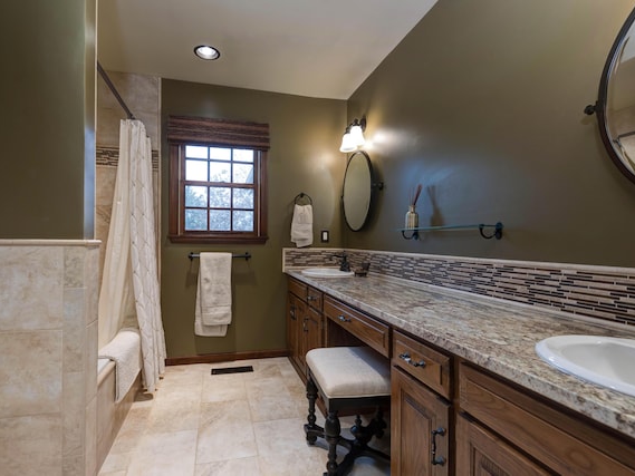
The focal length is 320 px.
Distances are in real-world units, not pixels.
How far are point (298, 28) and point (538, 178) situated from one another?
177 centimetres

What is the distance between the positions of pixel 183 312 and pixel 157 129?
161 cm

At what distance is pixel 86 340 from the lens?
4.25ft

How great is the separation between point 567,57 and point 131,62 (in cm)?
286

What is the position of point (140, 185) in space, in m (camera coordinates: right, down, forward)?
(-1.26, -0.37, 2.29)

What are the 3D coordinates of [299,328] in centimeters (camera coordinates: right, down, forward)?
(-14, 72, 258)

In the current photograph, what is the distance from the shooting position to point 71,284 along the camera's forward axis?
1.26 m

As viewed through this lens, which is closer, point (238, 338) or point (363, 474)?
point (363, 474)

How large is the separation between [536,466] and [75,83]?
6.13 ft

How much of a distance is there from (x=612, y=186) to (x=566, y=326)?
47 cm

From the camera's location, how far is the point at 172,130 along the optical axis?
2795 mm

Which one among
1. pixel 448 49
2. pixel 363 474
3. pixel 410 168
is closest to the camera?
pixel 363 474

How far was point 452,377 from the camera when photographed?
0.90m

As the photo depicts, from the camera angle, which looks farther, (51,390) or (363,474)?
(363,474)

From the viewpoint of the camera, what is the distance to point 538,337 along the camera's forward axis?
35.7 inches

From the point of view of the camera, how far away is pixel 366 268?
8.14 feet

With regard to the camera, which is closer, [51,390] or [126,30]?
[51,390]

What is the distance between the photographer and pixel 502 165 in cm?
144

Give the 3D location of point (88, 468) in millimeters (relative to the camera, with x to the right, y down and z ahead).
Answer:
(-927, 936, 1310)

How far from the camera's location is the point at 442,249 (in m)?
1.81

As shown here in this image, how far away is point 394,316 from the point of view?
116cm

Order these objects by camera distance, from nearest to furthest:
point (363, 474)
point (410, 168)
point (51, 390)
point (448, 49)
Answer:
point (51, 390), point (363, 474), point (448, 49), point (410, 168)

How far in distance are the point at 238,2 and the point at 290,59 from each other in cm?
66
